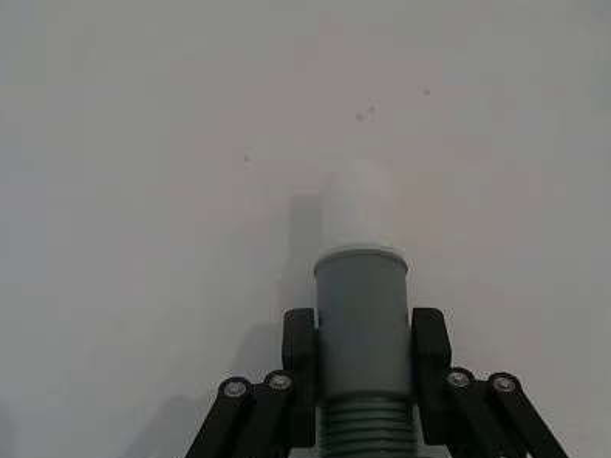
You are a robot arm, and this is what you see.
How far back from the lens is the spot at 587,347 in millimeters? The spot at 587,347 sits about 183 mm away.
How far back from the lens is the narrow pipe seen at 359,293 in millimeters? The narrow pipe seen at 359,293 sits about 159 mm away.
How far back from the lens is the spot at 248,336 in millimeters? The spot at 248,336 sits about 178 mm away.
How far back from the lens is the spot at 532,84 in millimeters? The spot at 532,84 sits about 231 mm away.
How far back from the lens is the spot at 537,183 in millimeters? The spot at 537,183 sits about 210 mm away.
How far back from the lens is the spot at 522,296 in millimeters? The spot at 522,296 sits about 189 mm away.
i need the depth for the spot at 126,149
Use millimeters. 203 mm, roughly.
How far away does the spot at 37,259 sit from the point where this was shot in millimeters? Maybe 184 mm.
